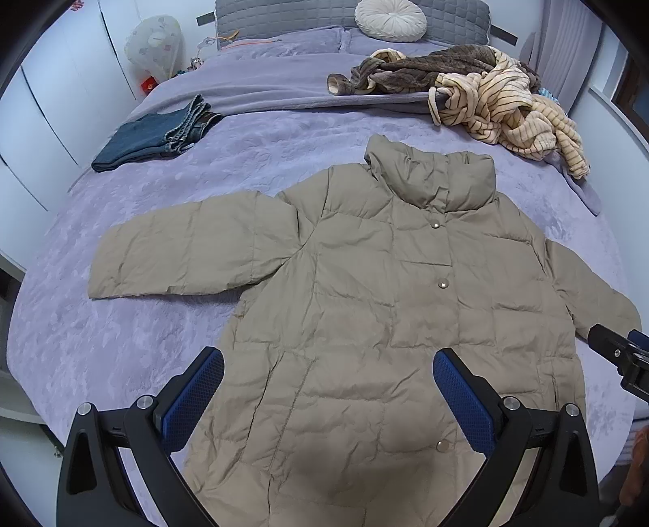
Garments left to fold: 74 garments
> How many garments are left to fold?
74 garments
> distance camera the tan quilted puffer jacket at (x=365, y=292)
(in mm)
302
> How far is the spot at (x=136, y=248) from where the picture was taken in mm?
326
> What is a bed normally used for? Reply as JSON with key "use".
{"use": "sleeping or resting"}
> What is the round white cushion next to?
The grey headboard
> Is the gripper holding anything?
No, the gripper's jaws are open and not holding anything.
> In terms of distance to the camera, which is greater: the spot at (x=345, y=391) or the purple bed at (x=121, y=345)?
purple bed at (x=121, y=345)
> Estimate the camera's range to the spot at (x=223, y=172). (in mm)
417
